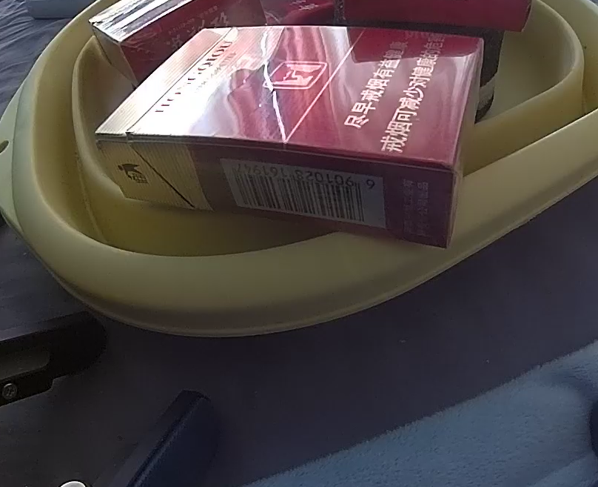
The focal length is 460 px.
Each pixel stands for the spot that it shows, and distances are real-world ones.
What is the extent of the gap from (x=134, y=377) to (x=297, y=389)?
0.154ft

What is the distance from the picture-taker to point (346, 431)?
0.327 feet

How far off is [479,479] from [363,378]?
40mm

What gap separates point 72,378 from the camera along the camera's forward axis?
0.396 feet

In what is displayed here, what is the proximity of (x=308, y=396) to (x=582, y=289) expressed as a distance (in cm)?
7.9

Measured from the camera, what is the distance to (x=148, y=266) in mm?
95

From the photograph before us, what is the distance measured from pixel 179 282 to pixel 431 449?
6.2 centimetres

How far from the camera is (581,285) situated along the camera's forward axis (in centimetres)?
10.7

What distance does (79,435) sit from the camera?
0.109m

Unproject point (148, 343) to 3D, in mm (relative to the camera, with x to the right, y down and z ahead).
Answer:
(-44, 28, 124)

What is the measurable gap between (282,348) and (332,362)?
1.4cm

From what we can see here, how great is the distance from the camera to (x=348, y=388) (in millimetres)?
108

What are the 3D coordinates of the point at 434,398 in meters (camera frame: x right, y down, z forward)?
(0.031, 0.037, 0.101)

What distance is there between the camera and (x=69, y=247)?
10.3 cm

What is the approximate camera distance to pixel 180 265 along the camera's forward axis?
0.092 metres

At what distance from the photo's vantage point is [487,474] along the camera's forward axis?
0.255 feet

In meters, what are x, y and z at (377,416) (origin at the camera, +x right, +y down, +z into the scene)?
(0.017, 0.041, 0.101)

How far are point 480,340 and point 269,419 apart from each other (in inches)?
2.23
